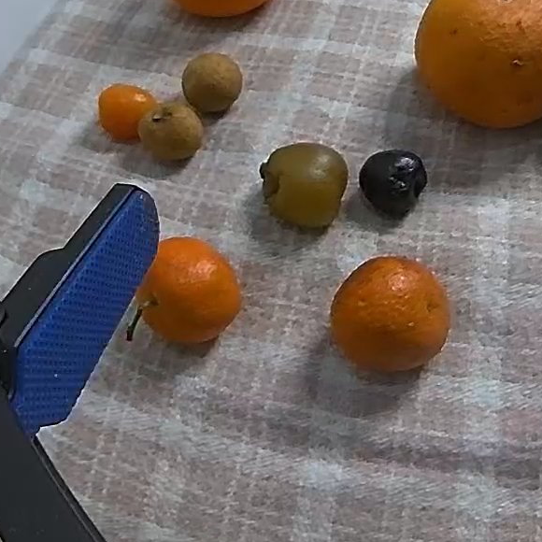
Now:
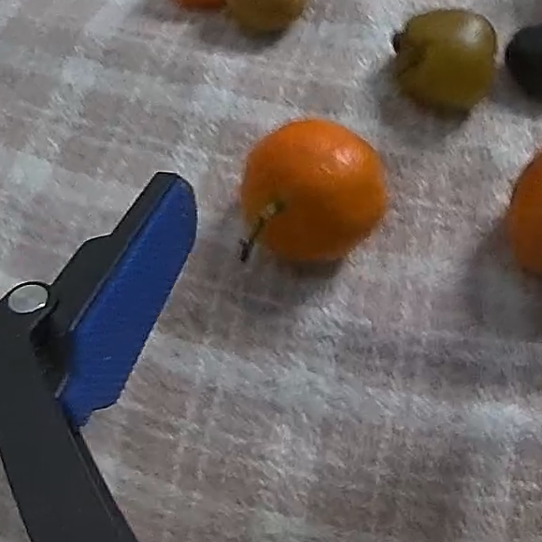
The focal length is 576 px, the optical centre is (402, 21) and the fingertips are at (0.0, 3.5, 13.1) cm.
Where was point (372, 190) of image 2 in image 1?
[221, 294]
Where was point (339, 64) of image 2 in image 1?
[225, 188]
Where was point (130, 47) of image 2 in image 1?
[70, 172]
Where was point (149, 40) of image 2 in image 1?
[85, 167]
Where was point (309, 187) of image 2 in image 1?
[168, 291]
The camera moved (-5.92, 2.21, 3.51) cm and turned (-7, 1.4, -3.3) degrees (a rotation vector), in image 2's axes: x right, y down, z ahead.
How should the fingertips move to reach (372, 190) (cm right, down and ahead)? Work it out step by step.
In image 1: (221, 294)
Lens distortion: too large to triangulate
Estimated depth ≈ 13.6 cm
Right of the camera = (x − centre x) × depth ÷ focal length = (372 − 402) × 13.6 ÷ 576 = -0.7 cm
Down from the camera = (y − centre y) × depth ÷ focal length = (190 − 21) × 13.6 ÷ 576 = 4.0 cm
From the fingertips = (right, down, depth) − fingertips = (-0.7, 4.0, 13.6) − (0.0, 3.5, 13.1) = (-0.7, 0.5, 0.5) cm
Between the fingers? yes
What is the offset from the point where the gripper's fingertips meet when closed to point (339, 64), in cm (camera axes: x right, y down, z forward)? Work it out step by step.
In image 1: (225, 188)
Lens distortion: too large to triangulate
Estimated depth ≈ 18.9 cm
Right of the camera = (x − centre x) × depth ÷ focal length = (339 − 402) × 18.9 ÷ 576 = -2.1 cm
Down from the camera = (y − centre y) × depth ÷ focal length = (64 − 21) × 18.9 ÷ 576 = 1.4 cm
From the fingertips = (right, down, depth) − fingertips = (-2.1, 1.4, 18.9) − (0.0, 3.5, 13.1) = (-2.1, -2.1, 5.8) cm
Between the fingers? no
